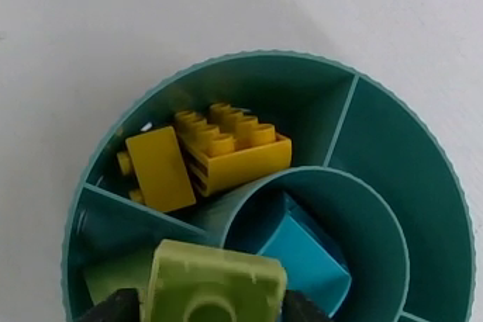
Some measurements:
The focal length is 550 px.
Based on the photo, which is closer to the gripper's fingertips: the lime green brick at <210, 315> or the teal tub at <413, 165>? lime green brick
Left or right: which lateral move takes the gripper toward the cyan brick at <302, 253>? right
To put the cyan brick at <302, 253> at the teal tub at <413, 165>, which way in the frame must it move? Answer with up or down. up
